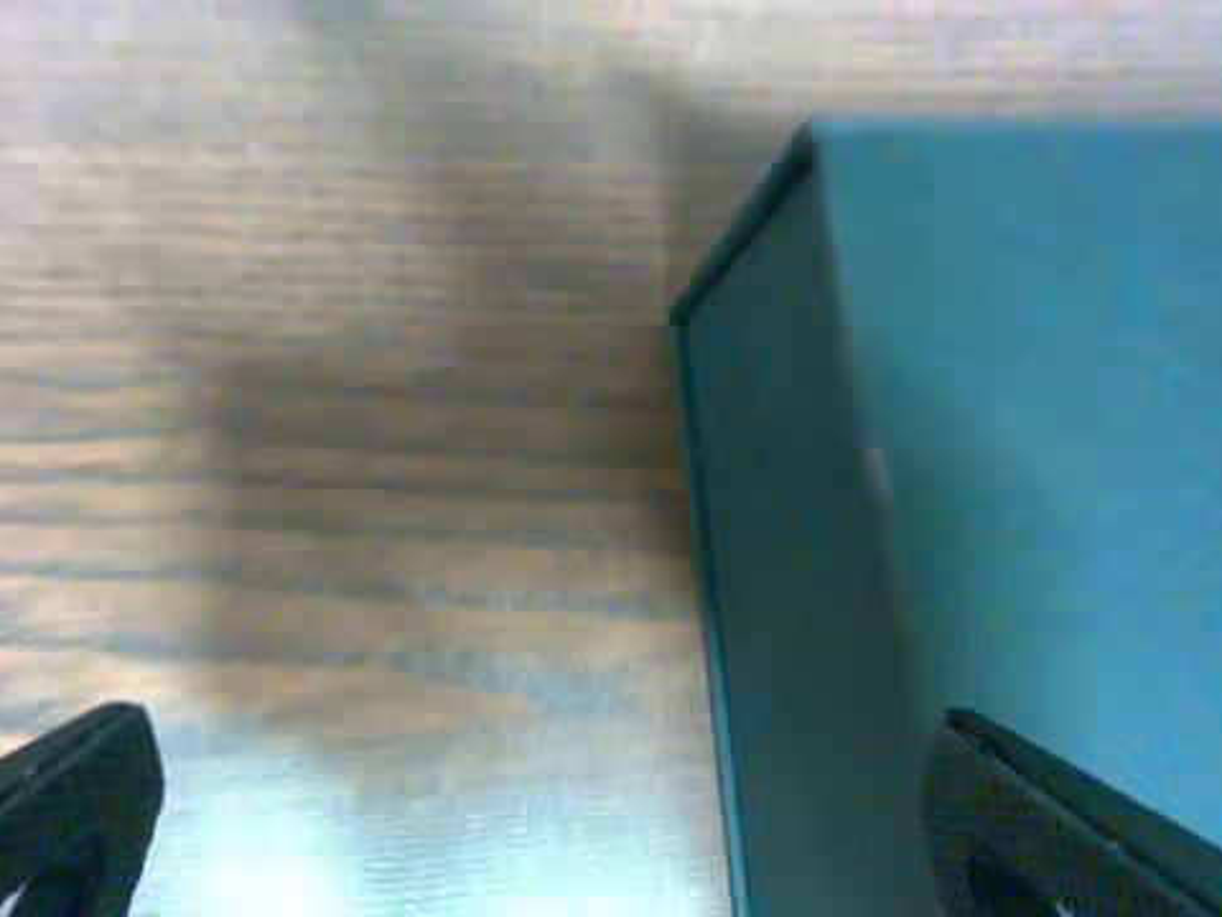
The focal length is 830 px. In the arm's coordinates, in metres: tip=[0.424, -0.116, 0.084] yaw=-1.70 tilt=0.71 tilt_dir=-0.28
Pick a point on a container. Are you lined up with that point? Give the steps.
Container: pixel (1037, 459)
Where the gripper would land, going straight down: (475, 711)
Offset right in the picture ≈ 0.070 m
Offset up in the picture ≈ 0.037 m
Picture right, in the arm's axes = (cos(yaw), sin(yaw)) = (cos(-1.70), sin(-1.70)) = (-0.129, -0.992)
Picture up, in the arm's axes = (-sin(yaw), cos(yaw)) = (0.992, -0.129)
Move = offset right × picture right + offset up × picture up = 0.070 × (-0.129, -0.992) + 0.037 × (0.992, -0.129) = (0.028, -0.074) m
New position = tip + move = (0.424, -0.116) + (0.028, -0.074) = (0.452, -0.190) m
Distance to move = √(0.028² + (-0.074)²) = 0.079 m
Lined up (within 0.02 m)? 0.079 ≥ 0.02, so no
